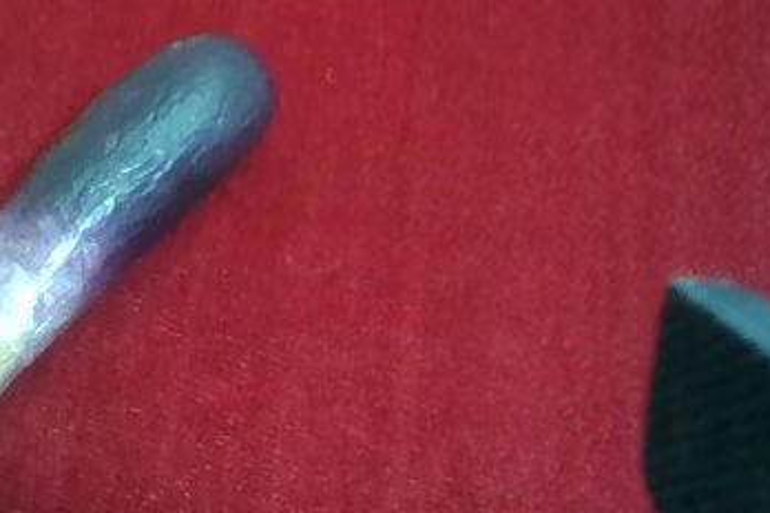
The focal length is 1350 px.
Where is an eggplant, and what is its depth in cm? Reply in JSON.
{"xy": [82, 233], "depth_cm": 36.3}
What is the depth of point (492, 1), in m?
0.441
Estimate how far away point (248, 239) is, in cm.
39.7
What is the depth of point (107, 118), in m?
0.381
